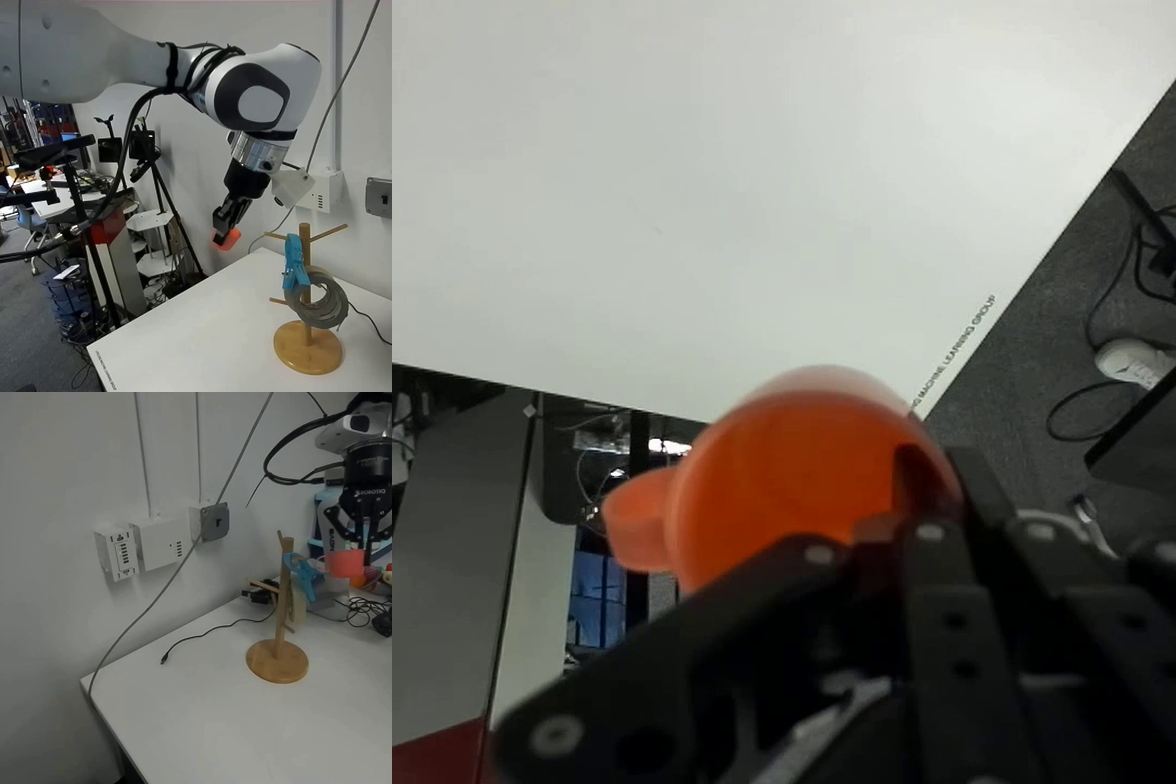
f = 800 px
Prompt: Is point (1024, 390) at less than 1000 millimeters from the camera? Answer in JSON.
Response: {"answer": false}

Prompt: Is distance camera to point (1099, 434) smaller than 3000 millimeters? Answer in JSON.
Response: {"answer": true}

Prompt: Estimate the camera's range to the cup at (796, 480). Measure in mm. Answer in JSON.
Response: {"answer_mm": 166}

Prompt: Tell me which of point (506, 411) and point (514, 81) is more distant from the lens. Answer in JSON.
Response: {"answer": "point (506, 411)"}

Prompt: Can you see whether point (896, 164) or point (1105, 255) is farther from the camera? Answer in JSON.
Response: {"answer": "point (1105, 255)"}

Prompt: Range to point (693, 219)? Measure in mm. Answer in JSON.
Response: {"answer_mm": 521}

